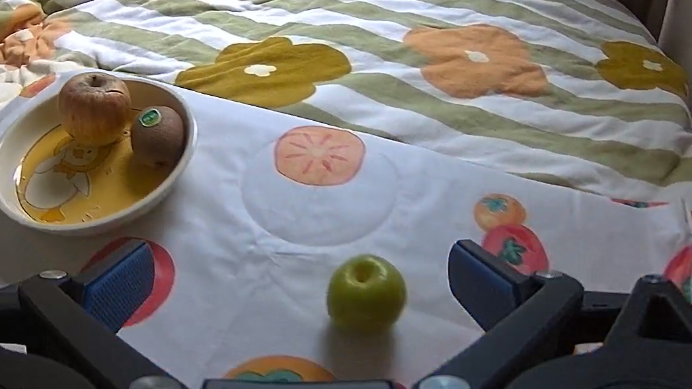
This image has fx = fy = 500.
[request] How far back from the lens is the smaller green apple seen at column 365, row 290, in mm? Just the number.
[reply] 291
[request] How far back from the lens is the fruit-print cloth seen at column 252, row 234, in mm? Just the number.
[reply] 382
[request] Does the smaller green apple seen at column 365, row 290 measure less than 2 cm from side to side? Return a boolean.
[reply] False
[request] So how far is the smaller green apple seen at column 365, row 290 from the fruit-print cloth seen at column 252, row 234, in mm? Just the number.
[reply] 120
